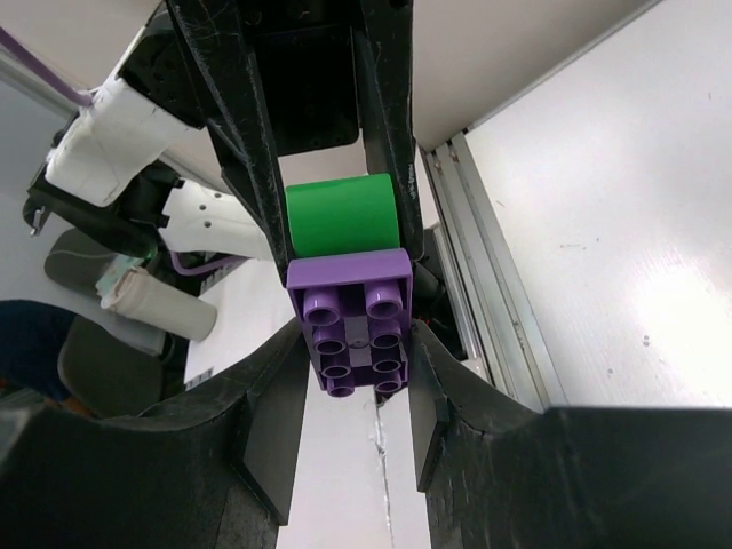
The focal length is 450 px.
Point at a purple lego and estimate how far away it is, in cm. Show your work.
Pixel: (351, 300)
Edges: (303, 330), (410, 319)
Size in the image = sqrt((410 - 303)^2 + (330 - 319)^2) = 108 px
Physical size: about 3.0 cm
Distance = focal length * physical size / size in the image = 450 * 3.0 / 108 = 12.5 cm
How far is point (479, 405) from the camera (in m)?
0.079
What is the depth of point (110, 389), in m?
1.669
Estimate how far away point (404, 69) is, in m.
0.139
